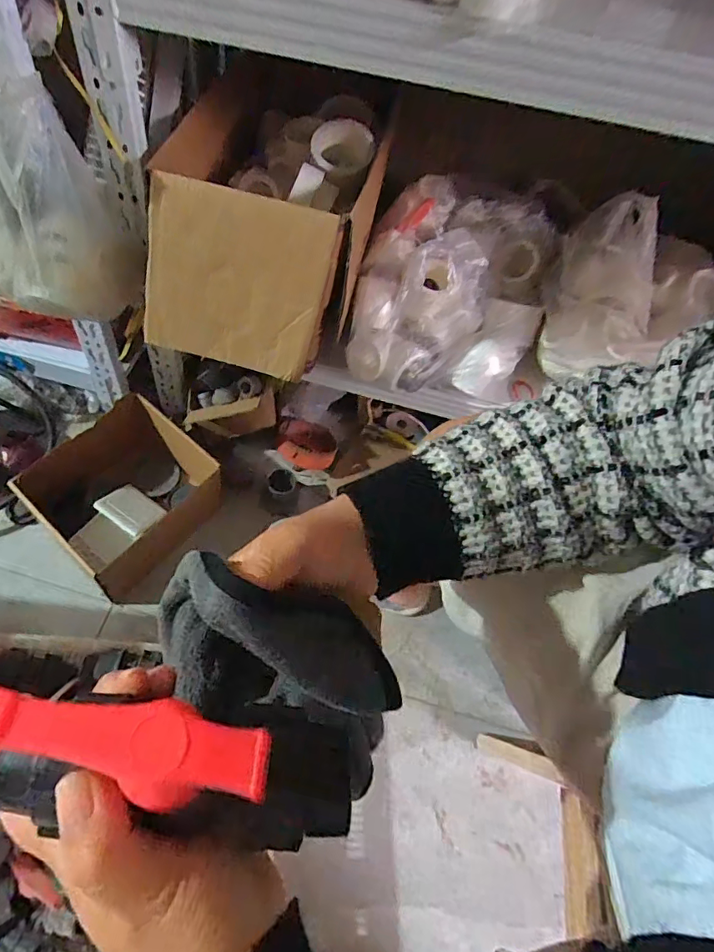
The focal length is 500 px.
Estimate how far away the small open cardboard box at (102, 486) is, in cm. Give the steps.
Edges: (62, 546), (187, 433)
True span ≈ 26.9 cm
Span in pixels = √((187 − 62)² + (546 − 433)²) = 169 px
Distance from the camera = focal length × true span ÷ span in pixels = 500 × 26.9 ÷ 169 = 79.6 cm
